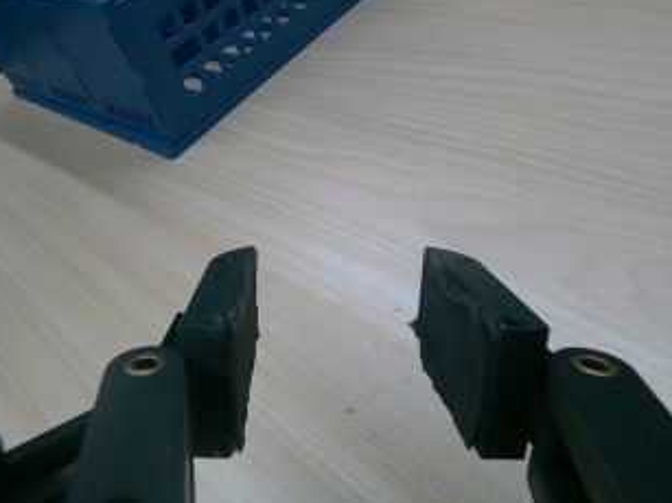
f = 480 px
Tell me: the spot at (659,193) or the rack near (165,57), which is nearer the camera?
the spot at (659,193)
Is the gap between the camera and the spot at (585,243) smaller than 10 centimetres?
no
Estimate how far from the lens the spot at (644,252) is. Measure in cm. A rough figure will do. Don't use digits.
eighteen centimetres
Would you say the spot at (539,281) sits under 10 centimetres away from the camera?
no
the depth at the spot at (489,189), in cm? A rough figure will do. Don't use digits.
twenty-two centimetres
